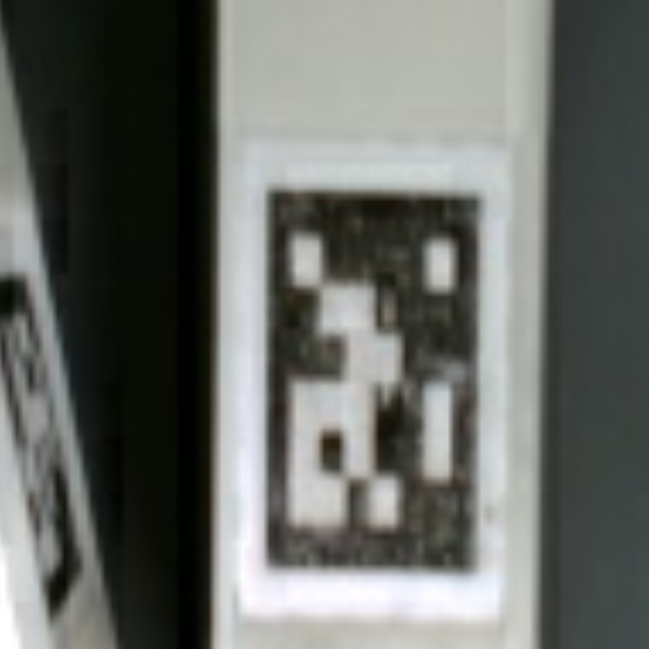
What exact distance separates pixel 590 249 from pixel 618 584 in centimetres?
2.3

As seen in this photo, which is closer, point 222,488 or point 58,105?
point 222,488

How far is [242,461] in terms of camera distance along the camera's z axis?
96 millimetres

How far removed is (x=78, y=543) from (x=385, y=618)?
3.8 cm

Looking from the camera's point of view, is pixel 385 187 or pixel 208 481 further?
pixel 208 481

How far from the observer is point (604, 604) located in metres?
0.130

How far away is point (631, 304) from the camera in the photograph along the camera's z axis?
0.130m

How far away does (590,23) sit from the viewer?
129mm

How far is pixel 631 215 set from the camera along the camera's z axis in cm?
13.0

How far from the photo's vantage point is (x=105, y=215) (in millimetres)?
126

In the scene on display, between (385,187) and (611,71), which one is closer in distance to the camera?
(385,187)

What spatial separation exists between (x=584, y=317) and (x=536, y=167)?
3.6 cm

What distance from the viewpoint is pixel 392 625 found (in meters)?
0.097

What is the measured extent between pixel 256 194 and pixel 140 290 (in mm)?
35

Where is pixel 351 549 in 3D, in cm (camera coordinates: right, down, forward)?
(0.2, 1.1, 9.7)

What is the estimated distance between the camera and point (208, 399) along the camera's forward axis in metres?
0.127

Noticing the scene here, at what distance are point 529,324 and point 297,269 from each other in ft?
0.069

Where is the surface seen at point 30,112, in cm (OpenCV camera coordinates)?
(-3.4, -1.4, 12.5)

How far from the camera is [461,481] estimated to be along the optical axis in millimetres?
97

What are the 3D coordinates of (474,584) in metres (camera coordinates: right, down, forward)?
(0.014, 0.013, 0.097)
